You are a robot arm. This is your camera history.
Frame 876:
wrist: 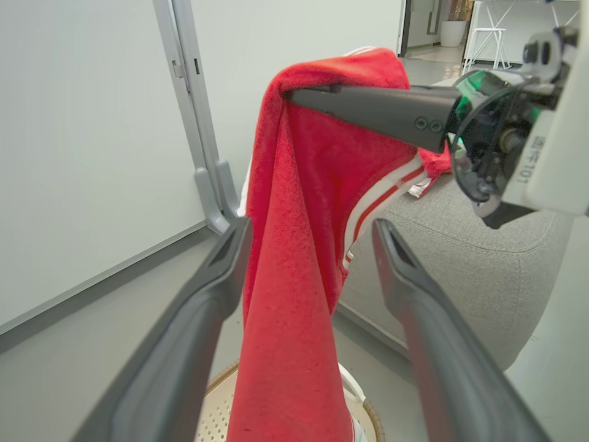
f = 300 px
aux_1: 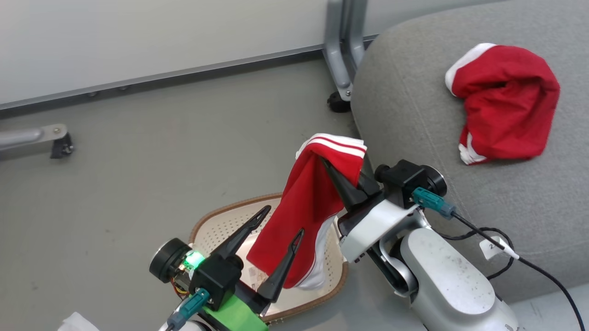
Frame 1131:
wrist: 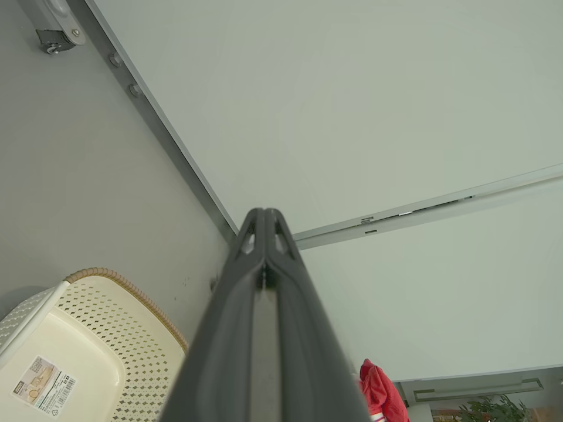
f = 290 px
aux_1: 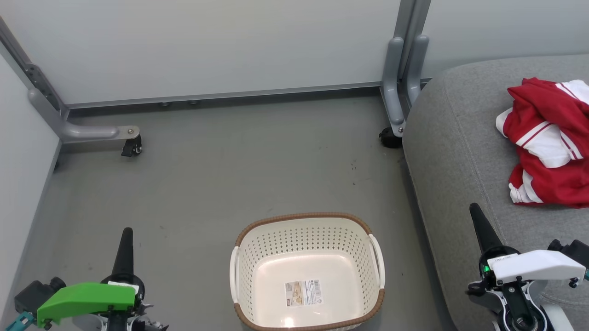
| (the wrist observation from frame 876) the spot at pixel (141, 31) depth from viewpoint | 59.8 centimetres |
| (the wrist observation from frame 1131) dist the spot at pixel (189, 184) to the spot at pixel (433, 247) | 79.4 centimetres |
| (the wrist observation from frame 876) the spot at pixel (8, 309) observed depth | 61.0 centimetres |
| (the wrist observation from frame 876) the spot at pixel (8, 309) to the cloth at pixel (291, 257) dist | 77.3 centimetres |
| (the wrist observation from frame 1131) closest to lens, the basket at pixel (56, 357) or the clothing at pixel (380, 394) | the basket |
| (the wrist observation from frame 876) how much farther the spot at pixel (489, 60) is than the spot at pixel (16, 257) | 274.0 centimetres |
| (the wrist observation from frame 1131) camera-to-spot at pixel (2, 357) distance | 24.6 centimetres |
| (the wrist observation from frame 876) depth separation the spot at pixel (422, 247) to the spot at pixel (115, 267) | 33.4 centimetres |
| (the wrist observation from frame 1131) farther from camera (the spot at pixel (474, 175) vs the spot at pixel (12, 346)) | the spot at pixel (474, 175) |
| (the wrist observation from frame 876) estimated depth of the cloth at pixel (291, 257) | 13.4 centimetres |
